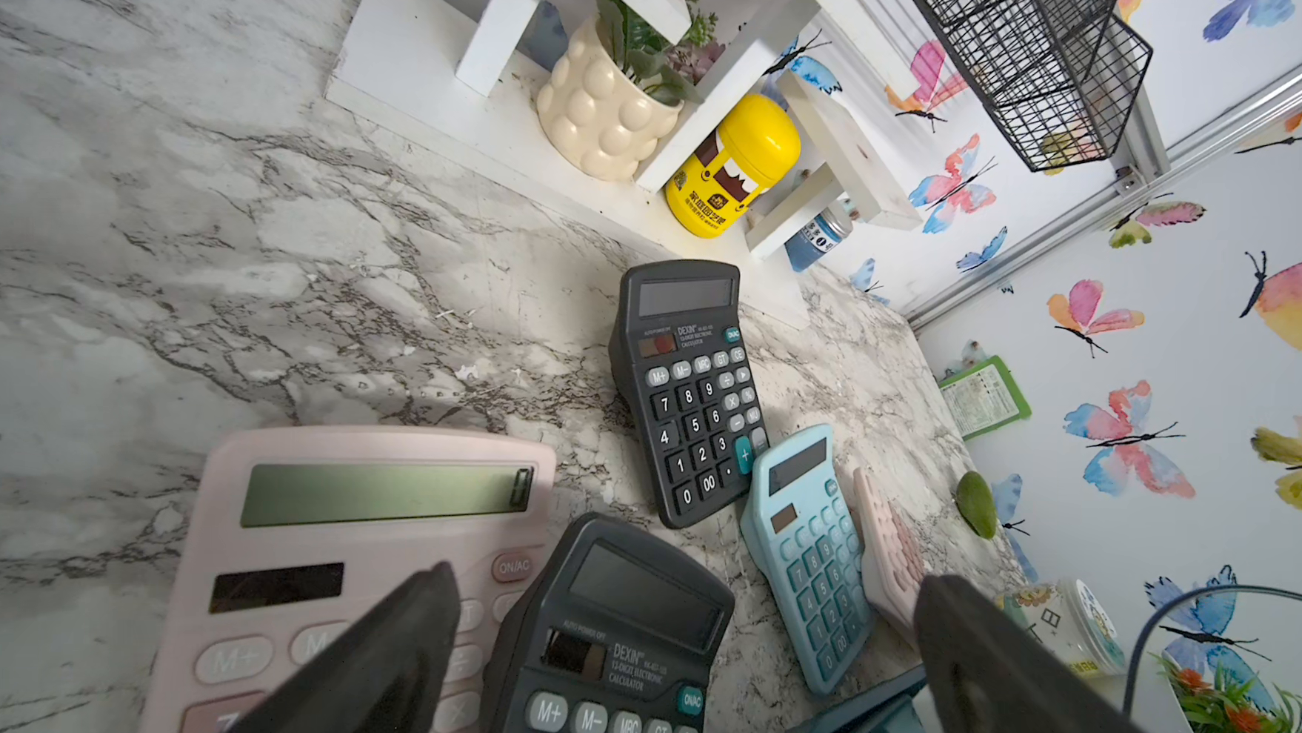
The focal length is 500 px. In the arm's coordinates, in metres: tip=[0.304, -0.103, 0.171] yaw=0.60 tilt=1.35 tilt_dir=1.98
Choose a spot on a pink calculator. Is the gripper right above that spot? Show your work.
Pink calculator: pixel (329, 511)
Where the gripper would land: (392, 726)
Error right in the image ≈ -0.052 m
Error up in the image ≈ 0.046 m
Image right, in the arm's axes = (cos(yaw), sin(yaw)) = (cos(0.60), sin(0.60)) = (0.825, 0.565)
Image up, in the arm's axes = (-sin(yaw), cos(yaw)) = (-0.565, 0.825)
Move = error right × image right + error up × image up = -0.052 × (0.825, 0.565) + 0.046 × (-0.565, 0.825) = (-0.069, 0.009) m
New position = tip + move = (0.304, -0.103) + (-0.069, 0.009) = (0.235, -0.094) m
Distance to move = √((-0.069)² + 0.009²) = 0.070 m
Lined up (within 0.02 m)? 0.070 ≥ 0.02, so no
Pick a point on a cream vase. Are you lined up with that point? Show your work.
Cream vase: pixel (606, 124)
Where the gripper would land: (392, 726)
Error right in the image ≈ -0.005 m (measured parallel to the ground, though from here the point appears right of the landing spot)
Error up in the image ≈ 0.327 m
Image right, in the arm's axes = (cos(yaw), sin(yaw)) = (cos(0.60), sin(0.60)) = (0.825, 0.565)
Image up, in the arm's axes = (-sin(yaw), cos(yaw)) = (-0.565, 0.825)
Move = error right × image right + error up × image up = -0.005 × (0.825, 0.565) + 0.327 × (-0.565, 0.825) = (-0.189, 0.267) m
New position = tip + move = (0.304, -0.103) + (-0.189, 0.267) = (0.115, 0.164) m
Distance to move = √((-0.189)² + 0.267²) = 0.327 m
Lined up (within 0.02 m)? 0.327 ≥ 0.02, so no
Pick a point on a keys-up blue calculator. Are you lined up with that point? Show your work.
Keys-up blue calculator: pixel (798, 532)
Where the gripper would land: (392, 726)
Error right in the image ≈ 0.219 m
Error up in the image ≈ 0.120 m
Image right, in the arm's axes = (cos(yaw), sin(yaw)) = (cos(0.60), sin(0.60)) = (0.825, 0.565)
Image up, in the arm's axes = (-sin(yaw), cos(yaw)) = (-0.565, 0.825)
Move = error right × image right + error up × image up = 0.219 × (0.825, 0.565) + 0.120 × (-0.565, 0.825) = (0.113, 0.223) m
New position = tip + move = (0.304, -0.103) + (0.113, 0.223) = (0.417, 0.120) m
Distance to move = √(0.113² + 0.223²) = 0.250 m
Lined up (within 0.02 m)? 0.250 ≥ 0.02, so no
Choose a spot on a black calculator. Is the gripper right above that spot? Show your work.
Black calculator: pixel (680, 365)
Where the gripper would land: (392, 726)
Error right in the image ≈ 0.086 m
Error up in the image ≈ 0.170 m
Image right, in the arm's axes = (cos(yaw), sin(yaw)) = (cos(0.60), sin(0.60)) = (0.825, 0.565)
Image up, in the arm's axes = (-sin(yaw), cos(yaw)) = (-0.565, 0.825)
Move = error right × image right + error up × image up = 0.086 × (0.825, 0.565) + 0.170 × (-0.565, 0.825) = (-0.025, 0.189) m
New position = tip + move = (0.304, -0.103) + (-0.025, 0.189) = (0.279, 0.086) m
Distance to move = √((-0.025)² + 0.189²) = 0.191 m
Lined up (within 0.02 m)? 0.191 ≥ 0.02, so no
